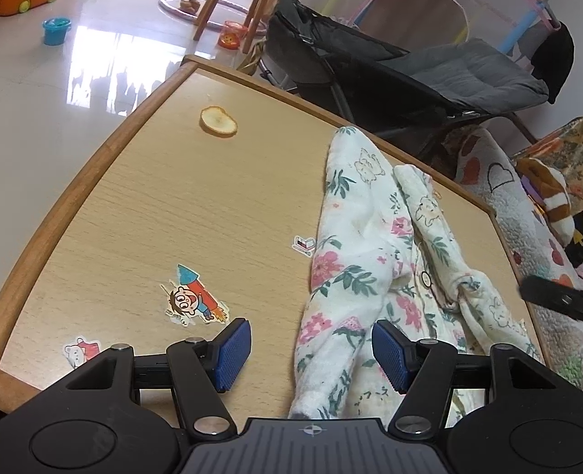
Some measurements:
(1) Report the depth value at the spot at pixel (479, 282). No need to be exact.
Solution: roughly 24 centimeters
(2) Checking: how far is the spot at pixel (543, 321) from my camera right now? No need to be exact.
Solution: roughly 74 centimeters
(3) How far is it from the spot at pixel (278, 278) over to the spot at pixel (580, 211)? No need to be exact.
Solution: roughly 143 centimeters
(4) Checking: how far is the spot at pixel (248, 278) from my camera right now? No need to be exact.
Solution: roughly 20 centimeters
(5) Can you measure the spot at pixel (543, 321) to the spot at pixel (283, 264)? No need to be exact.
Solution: roughly 90 centimeters
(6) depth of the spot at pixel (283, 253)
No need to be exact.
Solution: roughly 23 centimeters
